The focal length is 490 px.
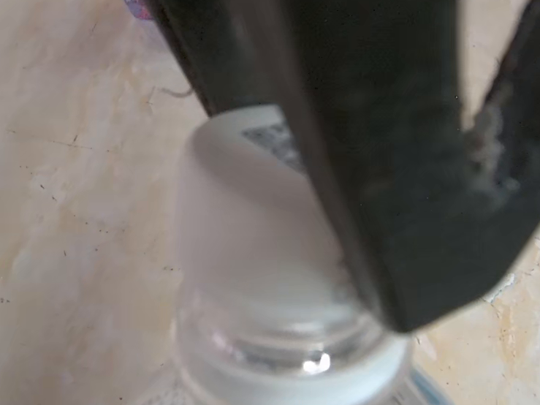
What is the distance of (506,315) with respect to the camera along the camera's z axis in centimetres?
25.8

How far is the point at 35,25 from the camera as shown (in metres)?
0.46

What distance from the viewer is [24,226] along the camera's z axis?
0.36 m

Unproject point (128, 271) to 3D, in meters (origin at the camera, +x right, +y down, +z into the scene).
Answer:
(-0.091, 0.042, 0.323)

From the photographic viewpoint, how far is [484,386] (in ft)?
0.81

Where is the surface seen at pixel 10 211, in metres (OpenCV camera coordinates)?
(-0.191, 0.006, 0.368)

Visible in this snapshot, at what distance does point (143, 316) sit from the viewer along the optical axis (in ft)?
1.00

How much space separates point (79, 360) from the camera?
303 mm

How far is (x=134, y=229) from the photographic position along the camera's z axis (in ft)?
1.10

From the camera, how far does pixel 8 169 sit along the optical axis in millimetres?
388
